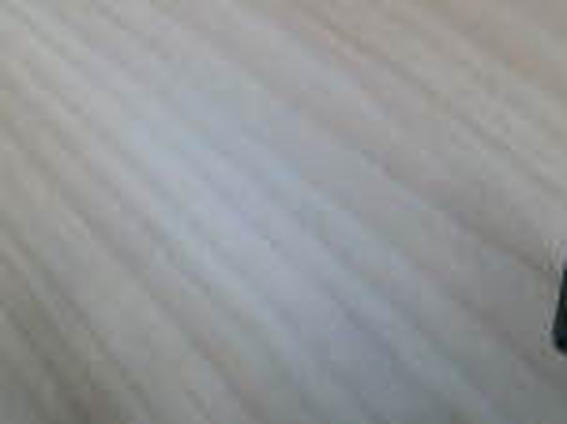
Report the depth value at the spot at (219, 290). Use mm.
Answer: The camera is 133 millimeters from the spot at (219, 290).
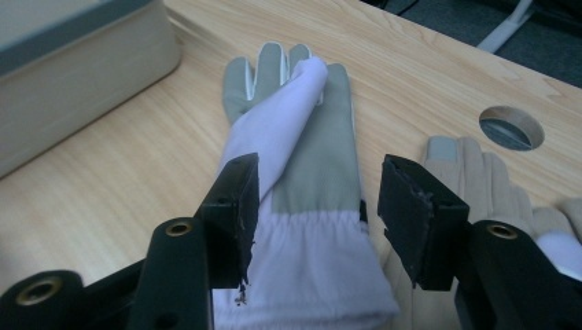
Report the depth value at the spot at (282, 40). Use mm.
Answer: The camera is 329 millimeters from the spot at (282, 40).
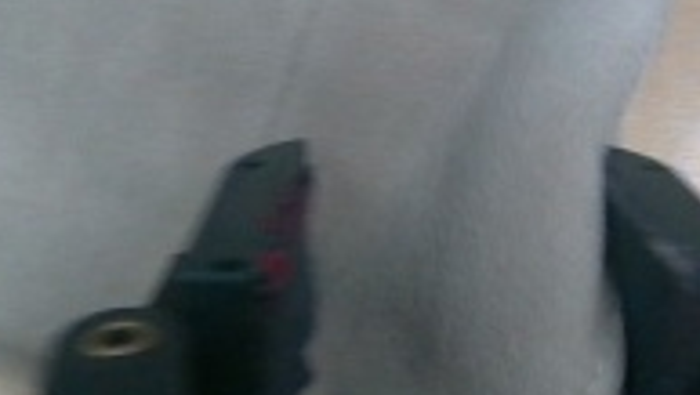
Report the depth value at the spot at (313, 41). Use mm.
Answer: The camera is 113 millimeters from the spot at (313, 41).
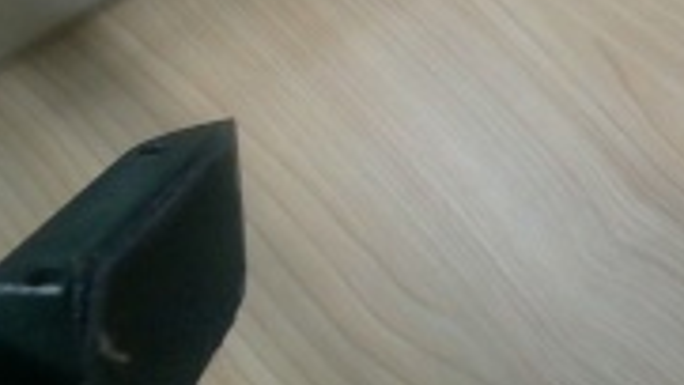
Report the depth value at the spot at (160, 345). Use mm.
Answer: The camera is 79 millimeters from the spot at (160, 345).
